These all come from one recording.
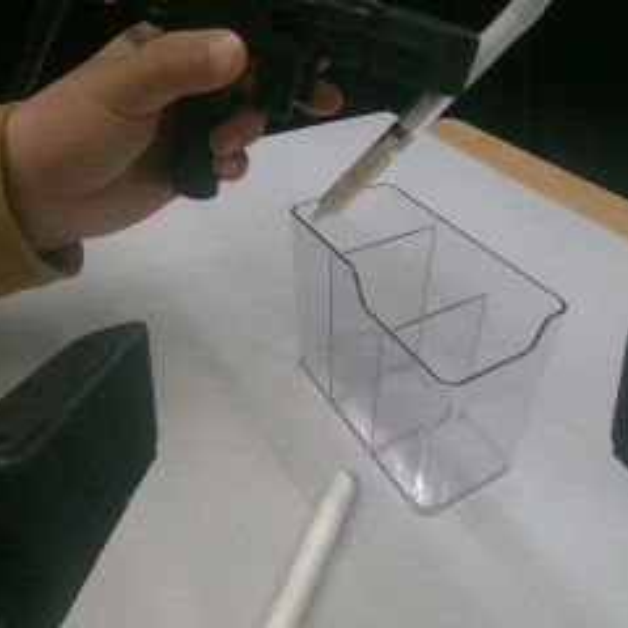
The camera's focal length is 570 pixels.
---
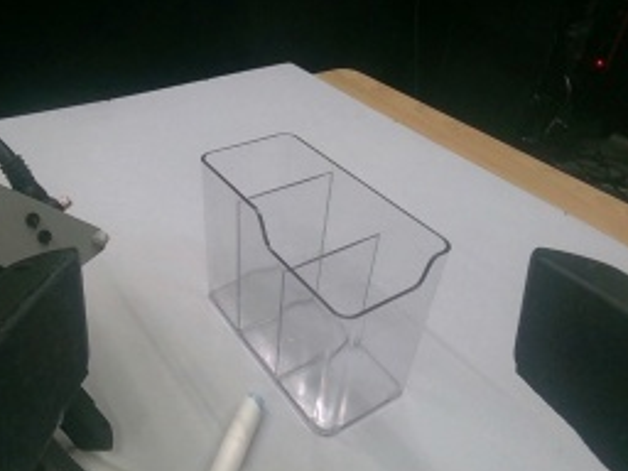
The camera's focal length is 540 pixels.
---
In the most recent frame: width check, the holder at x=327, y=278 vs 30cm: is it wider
no
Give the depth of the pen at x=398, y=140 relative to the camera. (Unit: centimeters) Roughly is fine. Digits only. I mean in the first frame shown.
25
